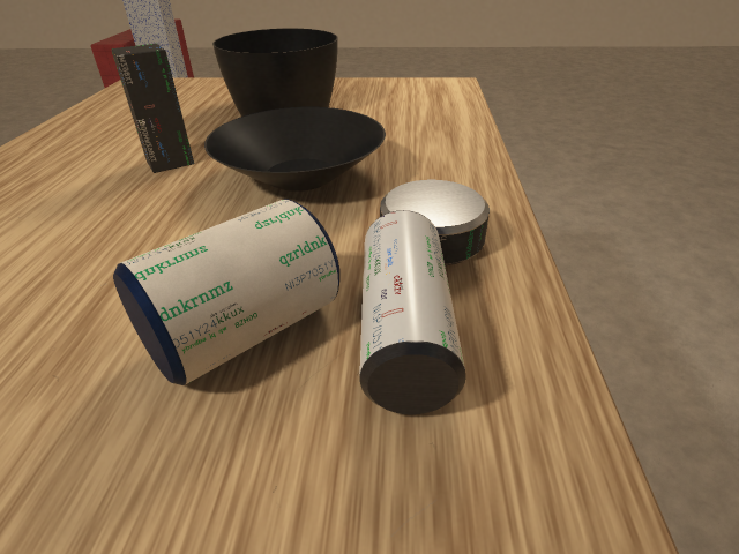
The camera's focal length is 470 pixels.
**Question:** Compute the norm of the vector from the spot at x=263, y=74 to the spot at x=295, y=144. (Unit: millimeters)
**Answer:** 116

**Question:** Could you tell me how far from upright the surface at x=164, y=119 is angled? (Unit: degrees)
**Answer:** 0

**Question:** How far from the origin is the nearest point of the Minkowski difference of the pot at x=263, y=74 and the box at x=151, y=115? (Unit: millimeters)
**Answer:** 100

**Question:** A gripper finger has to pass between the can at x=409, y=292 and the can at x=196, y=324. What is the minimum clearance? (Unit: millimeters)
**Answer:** 15

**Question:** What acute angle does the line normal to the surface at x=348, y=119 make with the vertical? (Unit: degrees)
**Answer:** 41

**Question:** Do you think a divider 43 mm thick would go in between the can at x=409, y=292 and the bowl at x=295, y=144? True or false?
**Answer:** True

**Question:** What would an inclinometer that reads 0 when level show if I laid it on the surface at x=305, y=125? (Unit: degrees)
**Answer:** 39

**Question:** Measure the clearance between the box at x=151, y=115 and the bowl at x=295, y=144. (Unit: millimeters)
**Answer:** 39

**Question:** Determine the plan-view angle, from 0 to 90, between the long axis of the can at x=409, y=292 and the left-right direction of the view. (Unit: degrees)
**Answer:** 89

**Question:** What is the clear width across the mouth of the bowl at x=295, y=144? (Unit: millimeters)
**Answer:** 171

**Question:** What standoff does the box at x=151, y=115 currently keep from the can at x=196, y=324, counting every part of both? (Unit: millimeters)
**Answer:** 239

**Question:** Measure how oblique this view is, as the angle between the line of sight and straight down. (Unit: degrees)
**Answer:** 53

